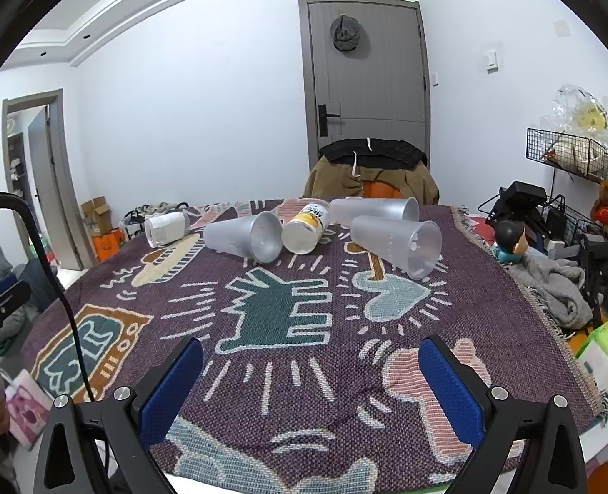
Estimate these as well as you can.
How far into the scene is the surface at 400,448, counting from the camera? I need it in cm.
14.3 centimeters
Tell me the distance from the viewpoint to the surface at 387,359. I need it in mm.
219 millimeters
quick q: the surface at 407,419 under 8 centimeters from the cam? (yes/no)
no
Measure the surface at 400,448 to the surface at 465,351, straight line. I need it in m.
0.127 meters
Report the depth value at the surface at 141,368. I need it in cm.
22.6 centimeters
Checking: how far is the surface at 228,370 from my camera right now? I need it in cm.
23.2 centimeters
